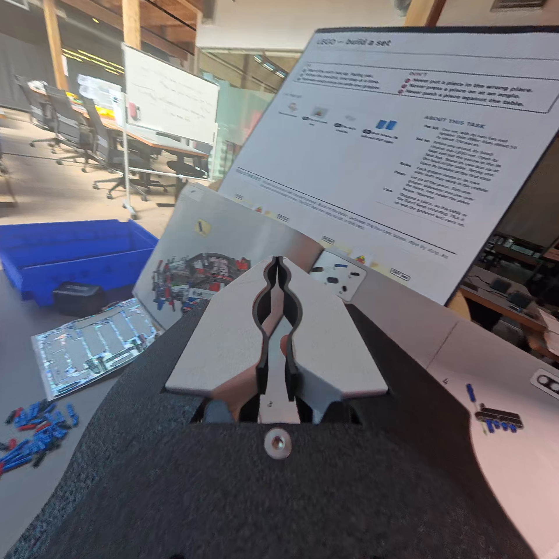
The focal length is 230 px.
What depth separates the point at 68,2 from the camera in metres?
4.54

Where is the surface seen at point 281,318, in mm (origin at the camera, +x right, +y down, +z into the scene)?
(2, 38, 225)

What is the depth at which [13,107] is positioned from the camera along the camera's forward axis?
4624 millimetres

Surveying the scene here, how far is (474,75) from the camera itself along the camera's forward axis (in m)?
0.21

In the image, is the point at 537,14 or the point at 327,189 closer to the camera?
the point at 327,189

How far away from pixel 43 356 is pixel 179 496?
0.54 metres

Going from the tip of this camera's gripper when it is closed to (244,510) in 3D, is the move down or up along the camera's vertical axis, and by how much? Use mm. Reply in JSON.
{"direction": "down", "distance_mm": 55}

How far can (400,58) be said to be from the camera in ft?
0.81

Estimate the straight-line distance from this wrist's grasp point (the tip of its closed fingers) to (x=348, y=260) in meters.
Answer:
0.07

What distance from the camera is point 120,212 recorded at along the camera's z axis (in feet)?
8.76

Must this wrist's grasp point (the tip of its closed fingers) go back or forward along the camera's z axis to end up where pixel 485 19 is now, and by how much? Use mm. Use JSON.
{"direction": "forward", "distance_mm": 2174}

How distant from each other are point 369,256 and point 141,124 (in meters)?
3.04

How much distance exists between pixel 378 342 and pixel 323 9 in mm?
4916

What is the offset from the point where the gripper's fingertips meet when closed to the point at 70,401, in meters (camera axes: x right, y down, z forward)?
(-0.320, 0.202, 0.208)

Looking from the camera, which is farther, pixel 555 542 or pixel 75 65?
pixel 75 65

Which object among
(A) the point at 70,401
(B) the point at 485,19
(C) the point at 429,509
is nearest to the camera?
(C) the point at 429,509

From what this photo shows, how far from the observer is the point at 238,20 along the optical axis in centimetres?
408.4

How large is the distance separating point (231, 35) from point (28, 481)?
6165 millimetres

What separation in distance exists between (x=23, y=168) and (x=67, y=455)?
440.0 centimetres

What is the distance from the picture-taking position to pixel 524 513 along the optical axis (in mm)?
169

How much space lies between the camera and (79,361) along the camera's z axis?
409mm

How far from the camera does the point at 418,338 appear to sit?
0.583 feet

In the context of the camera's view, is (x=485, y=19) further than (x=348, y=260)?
Yes

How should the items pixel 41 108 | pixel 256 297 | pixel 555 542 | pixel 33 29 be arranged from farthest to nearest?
1. pixel 33 29
2. pixel 41 108
3. pixel 555 542
4. pixel 256 297

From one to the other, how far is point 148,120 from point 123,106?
0.22m

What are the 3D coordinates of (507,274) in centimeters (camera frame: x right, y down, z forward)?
(283.7, -6.4, 292.5)

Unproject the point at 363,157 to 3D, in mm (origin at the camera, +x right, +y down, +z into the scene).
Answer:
(84, -123, 237)
